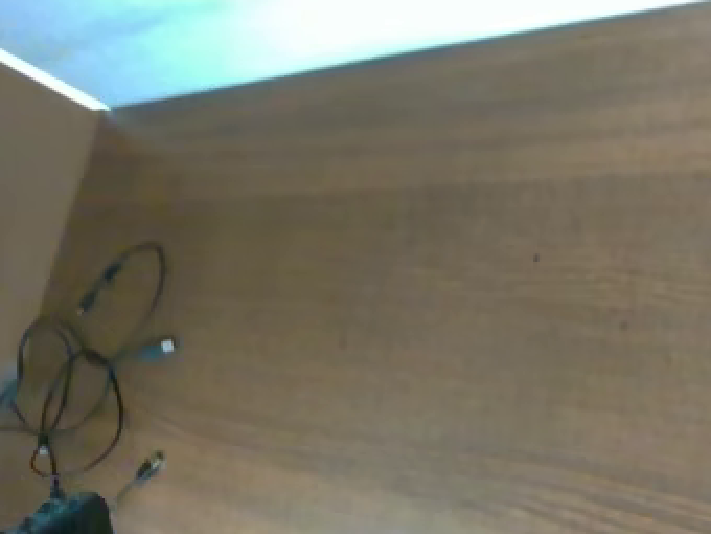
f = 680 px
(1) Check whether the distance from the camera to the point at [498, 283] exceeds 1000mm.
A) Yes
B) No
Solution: B
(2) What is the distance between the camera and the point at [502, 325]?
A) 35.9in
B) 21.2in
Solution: B
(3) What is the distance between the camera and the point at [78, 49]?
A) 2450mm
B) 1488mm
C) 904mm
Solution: C
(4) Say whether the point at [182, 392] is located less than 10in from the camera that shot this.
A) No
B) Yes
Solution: A
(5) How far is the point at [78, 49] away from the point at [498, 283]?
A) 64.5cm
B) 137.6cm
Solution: A
